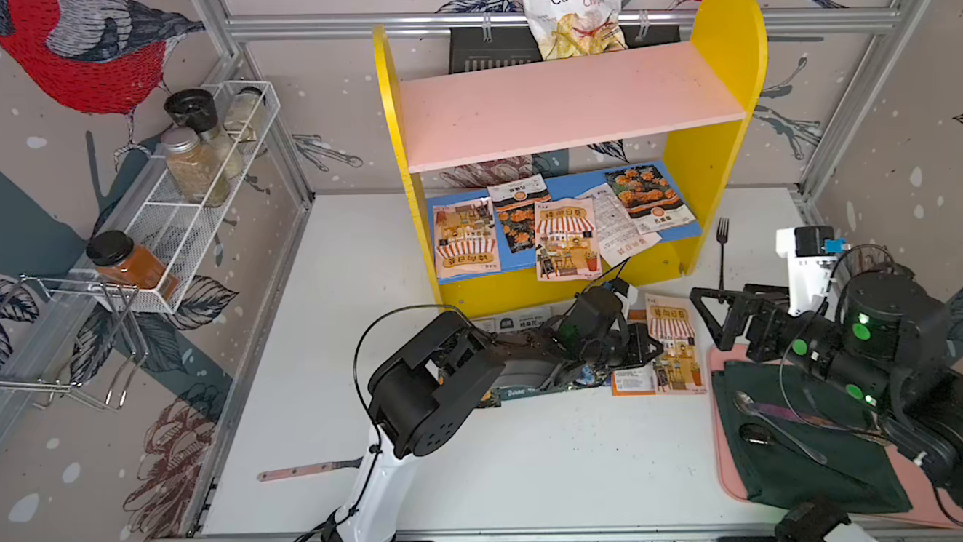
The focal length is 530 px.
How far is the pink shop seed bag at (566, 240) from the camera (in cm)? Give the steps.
Actual span ≈ 11.2 cm
Edge pixels: (536, 243), (597, 236)
Span in pixels = √((597 - 536)² + (243 - 236)²) = 61 px
Distance from the camera = focal length × actual span / span in pixels = 530 × 11.2 / 61 = 97.3 cm
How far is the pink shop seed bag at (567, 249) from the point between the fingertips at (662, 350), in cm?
23.8
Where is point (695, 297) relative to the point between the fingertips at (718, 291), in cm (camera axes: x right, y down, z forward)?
-3.9, 0.3, -3.5
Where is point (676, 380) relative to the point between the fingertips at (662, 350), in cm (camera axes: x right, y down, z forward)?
2.4, 5.0, -0.5
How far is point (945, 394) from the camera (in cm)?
43.8
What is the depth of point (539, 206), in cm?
99.7
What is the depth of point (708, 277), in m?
1.080
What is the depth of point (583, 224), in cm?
97.1
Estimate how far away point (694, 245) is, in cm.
100.5
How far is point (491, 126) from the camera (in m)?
0.761
